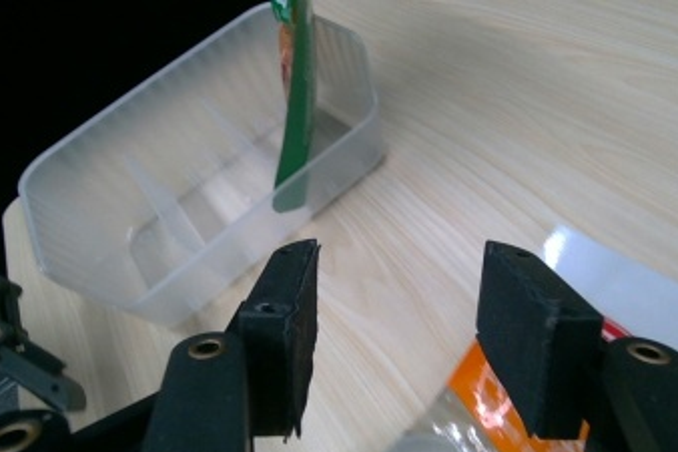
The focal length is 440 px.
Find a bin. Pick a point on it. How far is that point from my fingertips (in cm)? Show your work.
Where the fingertips would meet: pixel (391, 266), depth ~ 11.2 cm
Bin: pixel (193, 211), depth ~ 37.4 cm
Forward = object depth - fingertip depth = 37.4 - 11.2 = 26.2 cm
Right of the fingertips ~ -14.9 cm
Down from the fingertips ~ -3.1 cm
Distance = sqrt(forward**2 + right**2 + down**2) = sqrt(26.2**2 + (-14.9)**2 + (-3.1)**2) = 30.3 cm
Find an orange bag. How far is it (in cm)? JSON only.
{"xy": [492, 400], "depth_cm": 18.7}
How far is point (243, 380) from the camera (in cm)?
6.0
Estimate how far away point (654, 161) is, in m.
0.268
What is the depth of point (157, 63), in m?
0.866
